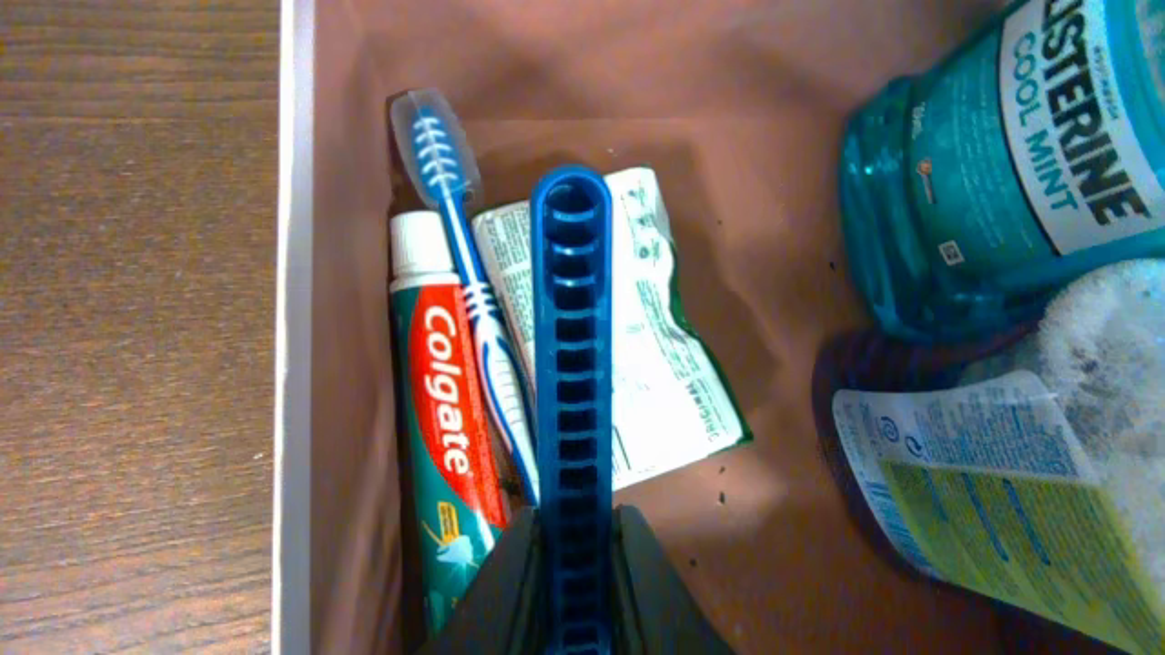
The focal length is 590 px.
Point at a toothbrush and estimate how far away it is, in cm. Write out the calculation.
Position in the image: (430, 137)
Endpoints: (415, 92), (531, 429)
Apparent size = √((531 − 415)² + (429 − 92)²) = 356 px
Physical size ≈ 10.4 cm
Distance from the camera = focal length × physical size ÷ apparent size = 590 × 10.4 ÷ 356 = 17.2 cm
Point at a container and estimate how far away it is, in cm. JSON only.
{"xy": [701, 90], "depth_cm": 18.9}
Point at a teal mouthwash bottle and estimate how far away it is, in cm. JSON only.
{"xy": [1002, 171], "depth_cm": 13.4}
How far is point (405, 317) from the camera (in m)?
0.165
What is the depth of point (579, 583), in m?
0.089
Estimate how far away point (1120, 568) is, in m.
0.101
